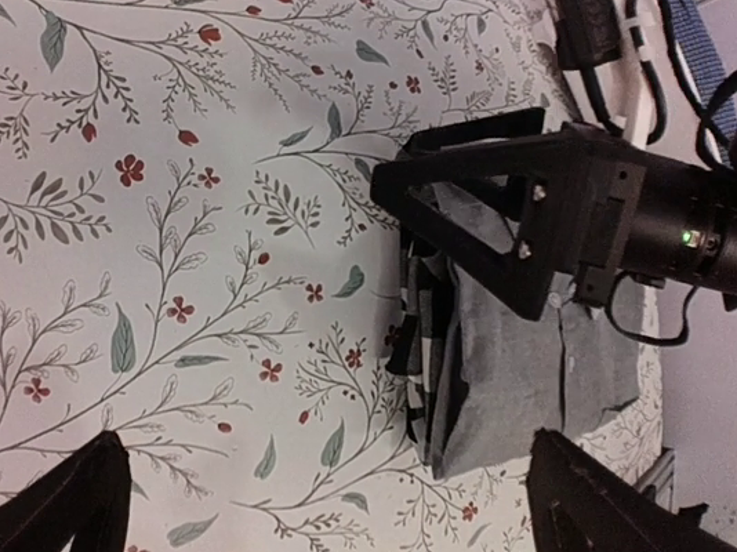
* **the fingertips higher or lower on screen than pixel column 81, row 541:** higher
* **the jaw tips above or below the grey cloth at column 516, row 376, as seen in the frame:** below
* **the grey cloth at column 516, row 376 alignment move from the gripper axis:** right: 11cm and down: 11cm
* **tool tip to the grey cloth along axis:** 13cm
